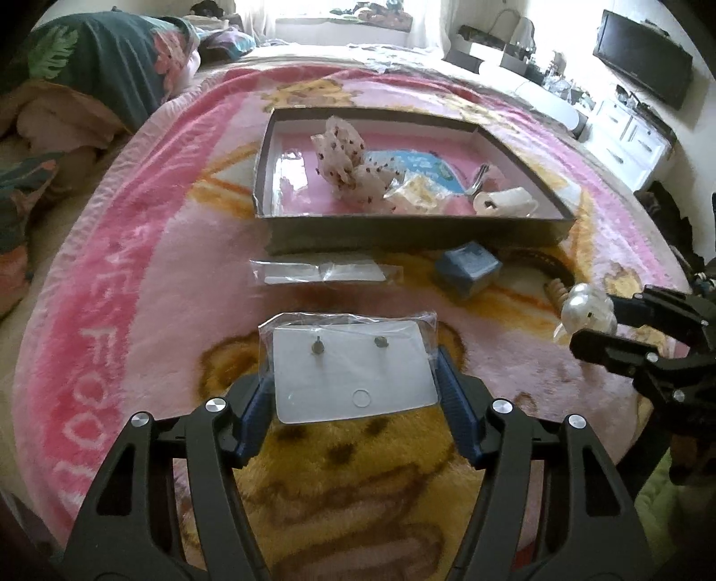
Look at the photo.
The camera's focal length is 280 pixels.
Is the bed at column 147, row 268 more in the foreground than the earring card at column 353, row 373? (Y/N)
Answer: N
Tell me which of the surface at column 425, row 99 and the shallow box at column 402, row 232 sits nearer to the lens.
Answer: shallow box at column 402, row 232
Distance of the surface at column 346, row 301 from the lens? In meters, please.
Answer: 0.171
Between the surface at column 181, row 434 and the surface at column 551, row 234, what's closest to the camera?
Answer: surface at column 181, row 434
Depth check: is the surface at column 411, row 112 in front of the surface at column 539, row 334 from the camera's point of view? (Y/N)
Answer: N
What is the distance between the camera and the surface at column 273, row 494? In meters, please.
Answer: 0.098
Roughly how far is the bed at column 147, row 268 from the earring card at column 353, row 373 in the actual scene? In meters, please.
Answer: 0.183
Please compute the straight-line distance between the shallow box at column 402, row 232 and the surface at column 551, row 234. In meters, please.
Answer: 0.169
